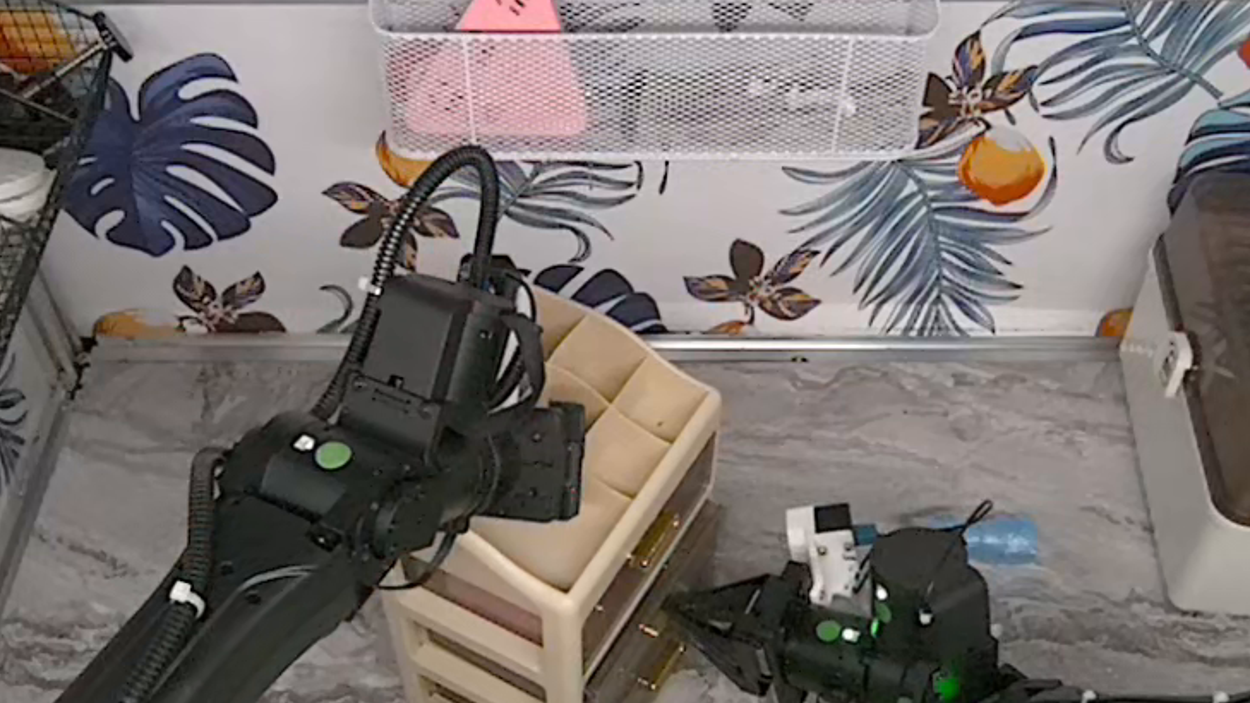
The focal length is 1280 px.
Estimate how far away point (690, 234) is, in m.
1.209
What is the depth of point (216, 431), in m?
1.179
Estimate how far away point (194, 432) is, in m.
1.182
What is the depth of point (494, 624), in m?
0.845
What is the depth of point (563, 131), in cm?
92.5
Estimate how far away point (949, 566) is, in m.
0.742
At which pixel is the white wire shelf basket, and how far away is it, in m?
(616, 48), 1.045 m
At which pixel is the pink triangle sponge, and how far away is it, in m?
(496, 78), 0.891 m
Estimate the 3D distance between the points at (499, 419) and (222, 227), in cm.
63.8
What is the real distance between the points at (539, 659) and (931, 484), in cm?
47.8
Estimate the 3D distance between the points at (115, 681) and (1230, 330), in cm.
87.5
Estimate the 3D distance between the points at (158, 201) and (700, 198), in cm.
49.2
